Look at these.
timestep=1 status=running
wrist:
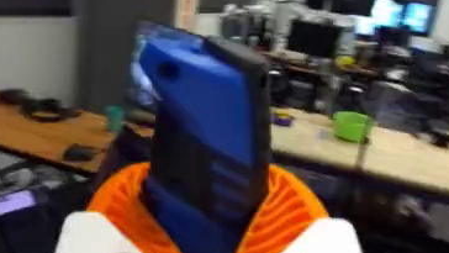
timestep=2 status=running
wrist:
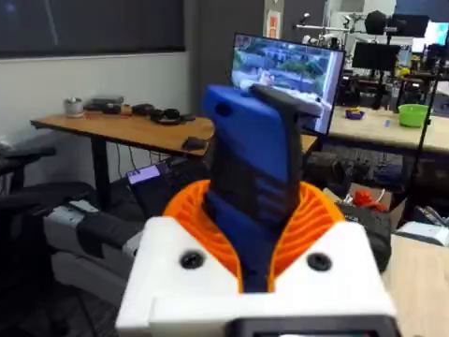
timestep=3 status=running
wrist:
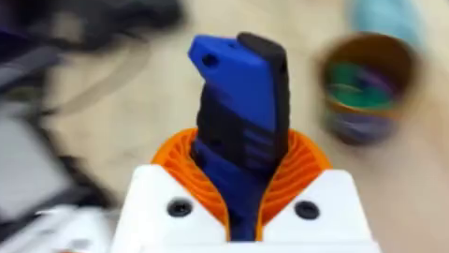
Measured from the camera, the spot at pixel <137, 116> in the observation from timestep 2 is 2.27 m away.
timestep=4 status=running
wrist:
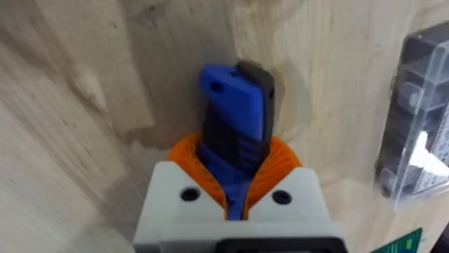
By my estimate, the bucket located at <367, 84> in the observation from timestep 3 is 0.52 m from the camera.
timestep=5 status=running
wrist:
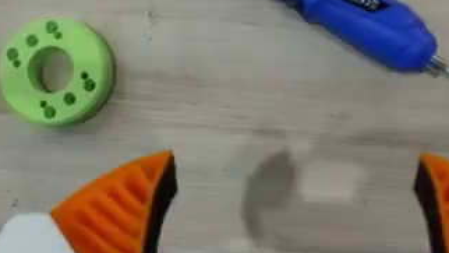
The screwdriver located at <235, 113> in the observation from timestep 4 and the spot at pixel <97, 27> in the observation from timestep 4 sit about 0.08 m from each other.
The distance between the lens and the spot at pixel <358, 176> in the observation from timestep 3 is 0.48 m.
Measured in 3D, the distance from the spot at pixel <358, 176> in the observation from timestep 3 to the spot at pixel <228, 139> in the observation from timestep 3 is 0.37 m.
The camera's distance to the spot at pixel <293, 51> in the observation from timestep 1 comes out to 5.43 m.
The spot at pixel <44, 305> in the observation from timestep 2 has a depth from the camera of 1.83 m.
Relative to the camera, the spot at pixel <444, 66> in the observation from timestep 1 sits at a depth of 7.07 m.
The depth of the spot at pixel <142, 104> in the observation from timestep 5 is 0.43 m.
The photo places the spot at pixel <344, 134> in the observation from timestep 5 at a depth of 0.40 m.
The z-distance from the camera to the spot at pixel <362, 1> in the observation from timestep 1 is 7.24 m.
